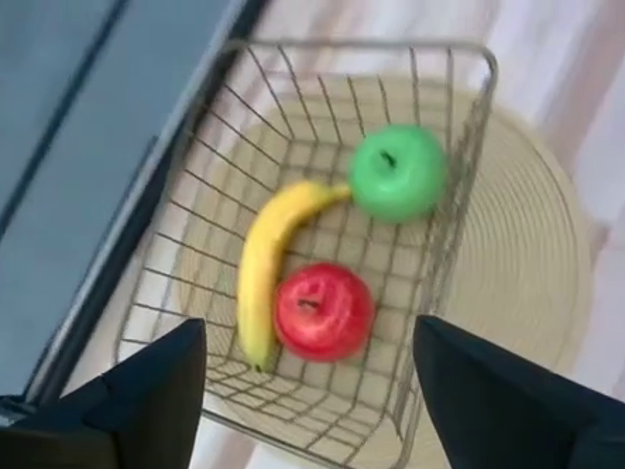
Q: If this image were a map with north pointing down, which of the banana at [301, 199] or the red apple at [323, 298] would lie further north?
A: The red apple
Q: Treated as a south-up map, would the green apple at [398, 163] lie to the south of the red apple at [323, 298]?
A: Yes
Q: If this shot were printed on clear film and looked at from the back, would the banana at [301, 199] appear on the right or left of the green apple at [398, 163]?
A: Right
Q: Suppose I flip the picture like a mirror. Where does the green apple at [398, 163] land relative to the banana at [301, 199]: left or right?
A: Left
